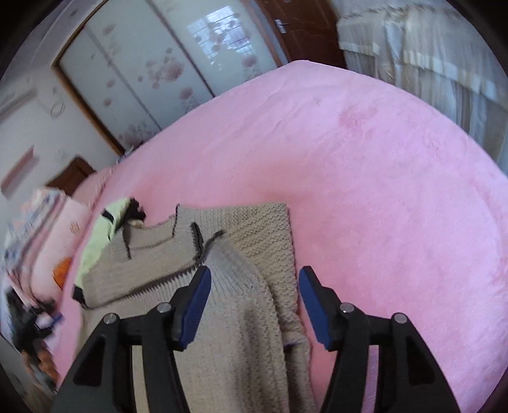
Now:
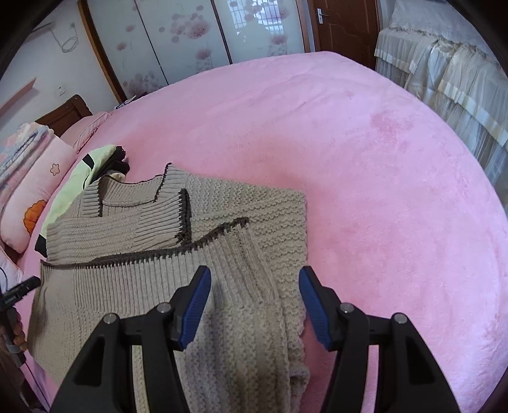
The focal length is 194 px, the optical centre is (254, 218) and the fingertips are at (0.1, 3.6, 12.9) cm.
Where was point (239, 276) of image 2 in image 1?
[232, 272]
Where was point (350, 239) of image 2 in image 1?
[328, 228]
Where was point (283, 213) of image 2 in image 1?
[269, 223]
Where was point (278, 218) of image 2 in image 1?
[266, 227]
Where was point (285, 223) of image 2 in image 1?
[271, 229]
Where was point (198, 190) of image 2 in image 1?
[205, 221]
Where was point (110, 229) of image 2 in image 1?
[140, 266]
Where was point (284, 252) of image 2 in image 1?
[273, 251]
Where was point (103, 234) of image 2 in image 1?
[135, 272]
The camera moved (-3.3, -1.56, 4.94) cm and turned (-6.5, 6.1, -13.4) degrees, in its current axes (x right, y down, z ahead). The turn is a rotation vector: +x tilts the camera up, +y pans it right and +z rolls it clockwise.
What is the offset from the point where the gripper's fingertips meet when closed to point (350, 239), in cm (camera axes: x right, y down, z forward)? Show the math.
Match in image 1: (328, 228)
Lens distortion: too large to triangulate
Estimated depth ≈ 16.6 cm
Right of the camera ≈ 9.0 cm
Down from the camera ≈ 1.9 cm
From the fingertips = (right, down, depth) − fingertips = (9.0, 1.9, 16.6) − (0.1, 3.6, 12.9) = (8.9, -1.7, 3.7) cm
Is that point where the fingertips would close? no
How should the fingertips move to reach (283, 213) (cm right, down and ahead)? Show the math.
Match in image 1: (269, 223)
Lens distortion: small
Without the rotation = (269, 223) rotated by (6.5, -6.1, 13.4) degrees = (249, 202)
Shift in x = 249 − 283 = -34 px
Pixels from centre = 249 − 254 = -5 px
Depth = (focal length × move right − pixels from centre × move ahead) / shift = (194 × (-3.3) − (-5) × 4.94) / (-34) = (-640.2 − (-24.7)) / (-34) = -615.5 / (-34) = 18.1 cm
Right of the camera = (x − centre x) × depth / focal length = (283 − 254) × 18.1 / 194 = 2.7 cm
Down from the camera = (y − centre y) × depth / focal length = (213 − 218) × 18.1 / 194 = -0.5 cm
From the fingertips = (right, down, depth) − fingertips = (2.7, -0.5, 18.1) − (0.1, 3.6, 12.9) = (2.6, -4.1, 5.2) cm
Is that point where the fingertips would close? no
